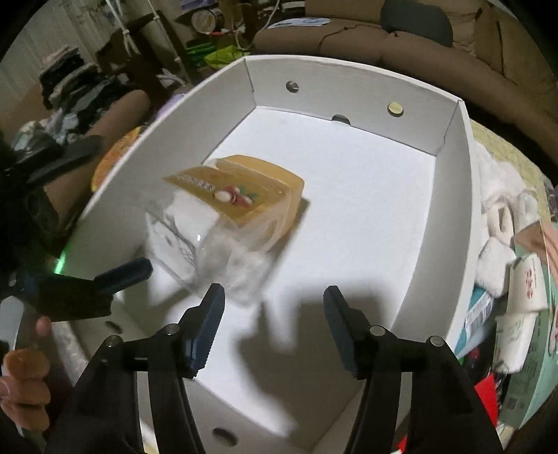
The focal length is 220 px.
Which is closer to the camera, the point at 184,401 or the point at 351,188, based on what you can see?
the point at 184,401

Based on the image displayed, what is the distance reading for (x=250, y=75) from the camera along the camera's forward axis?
0.246 meters

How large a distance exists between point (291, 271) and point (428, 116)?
0.220 meters

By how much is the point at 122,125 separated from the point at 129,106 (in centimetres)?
8.7

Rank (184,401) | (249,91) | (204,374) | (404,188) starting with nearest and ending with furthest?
(184,401)
(204,374)
(404,188)
(249,91)

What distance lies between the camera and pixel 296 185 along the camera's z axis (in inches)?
6.40

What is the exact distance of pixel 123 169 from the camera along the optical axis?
0.602 ft

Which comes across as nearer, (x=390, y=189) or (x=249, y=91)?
(x=390, y=189)

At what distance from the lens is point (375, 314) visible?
0.460ft

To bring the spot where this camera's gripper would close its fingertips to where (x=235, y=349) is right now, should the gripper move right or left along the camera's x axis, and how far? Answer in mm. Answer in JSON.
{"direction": "left", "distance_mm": 31}

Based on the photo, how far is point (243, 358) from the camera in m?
0.145

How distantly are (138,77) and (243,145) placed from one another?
863 millimetres

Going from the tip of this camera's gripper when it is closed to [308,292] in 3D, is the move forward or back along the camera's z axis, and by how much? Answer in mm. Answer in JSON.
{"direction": "forward", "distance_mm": 28}

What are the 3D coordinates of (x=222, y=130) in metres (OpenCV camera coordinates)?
(-0.070, -0.137, 0.264)

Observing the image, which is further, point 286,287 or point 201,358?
point 286,287

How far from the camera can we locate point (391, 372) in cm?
5.1

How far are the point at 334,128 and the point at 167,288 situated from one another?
0.251m

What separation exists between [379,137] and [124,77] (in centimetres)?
104.1

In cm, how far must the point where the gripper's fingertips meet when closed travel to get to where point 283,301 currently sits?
3.3

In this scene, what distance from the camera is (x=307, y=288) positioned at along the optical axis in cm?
15.8

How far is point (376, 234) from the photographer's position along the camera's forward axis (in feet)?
0.533

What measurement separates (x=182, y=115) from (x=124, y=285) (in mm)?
207

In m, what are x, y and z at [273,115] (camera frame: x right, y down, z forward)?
(0.000, -0.158, 0.261)

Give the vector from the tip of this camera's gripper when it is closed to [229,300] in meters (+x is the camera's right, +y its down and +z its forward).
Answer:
(-0.038, 0.020, 0.039)

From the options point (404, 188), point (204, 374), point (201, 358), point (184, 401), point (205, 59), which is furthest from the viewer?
point (205, 59)

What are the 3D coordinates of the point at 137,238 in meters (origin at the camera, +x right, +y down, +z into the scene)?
(-0.159, 0.007, 0.215)

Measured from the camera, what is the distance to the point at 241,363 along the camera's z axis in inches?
5.69
